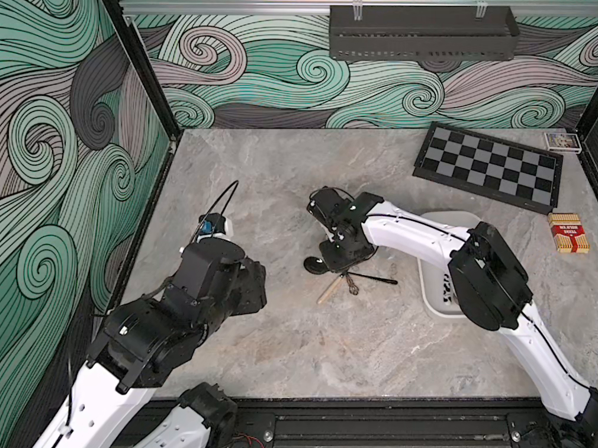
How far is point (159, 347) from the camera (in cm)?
42.9
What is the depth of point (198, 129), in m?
1.266
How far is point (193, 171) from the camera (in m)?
1.147
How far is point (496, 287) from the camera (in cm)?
59.8
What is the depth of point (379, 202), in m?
0.726
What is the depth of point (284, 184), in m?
1.120
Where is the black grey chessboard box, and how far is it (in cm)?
(464, 159), 112.0 cm
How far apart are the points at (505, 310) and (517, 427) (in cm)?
32.7
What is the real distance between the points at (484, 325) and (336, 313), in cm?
38.4
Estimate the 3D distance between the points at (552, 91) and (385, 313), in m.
0.759
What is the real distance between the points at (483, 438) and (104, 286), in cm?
83.2
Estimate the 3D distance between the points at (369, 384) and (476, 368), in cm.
20.9
